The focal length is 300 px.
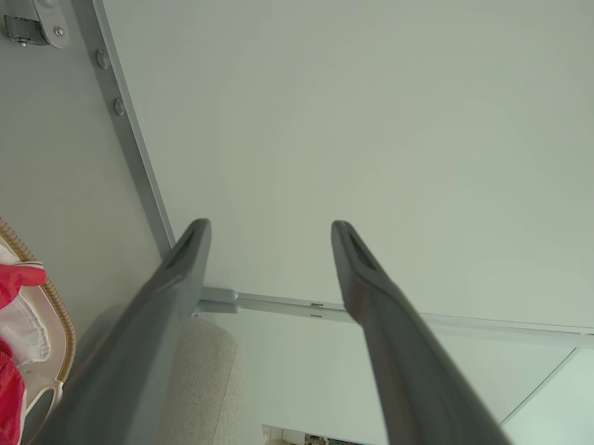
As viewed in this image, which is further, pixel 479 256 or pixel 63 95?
pixel 479 256

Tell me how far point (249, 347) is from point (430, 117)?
96.0cm

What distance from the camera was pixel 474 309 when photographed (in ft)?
2.79

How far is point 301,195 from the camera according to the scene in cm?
69.0

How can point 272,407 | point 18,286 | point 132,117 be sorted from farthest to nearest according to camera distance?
1. point 272,407
2. point 132,117
3. point 18,286

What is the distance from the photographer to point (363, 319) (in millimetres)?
82

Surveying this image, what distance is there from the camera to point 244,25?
48.5 centimetres

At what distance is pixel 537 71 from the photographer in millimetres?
482

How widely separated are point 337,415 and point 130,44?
5.136ft

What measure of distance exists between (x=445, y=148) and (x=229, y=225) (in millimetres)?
507

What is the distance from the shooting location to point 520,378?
3.276 feet

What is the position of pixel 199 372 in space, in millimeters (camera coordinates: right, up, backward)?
(-184, -286, -559)

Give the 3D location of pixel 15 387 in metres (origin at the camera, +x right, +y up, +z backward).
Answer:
(-0.339, -0.203, -0.318)

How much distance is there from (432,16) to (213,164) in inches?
18.82

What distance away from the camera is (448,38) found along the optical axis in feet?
1.54

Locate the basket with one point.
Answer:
[46,290]

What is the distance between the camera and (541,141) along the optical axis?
1.801ft

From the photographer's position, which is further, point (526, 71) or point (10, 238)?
point (526, 71)
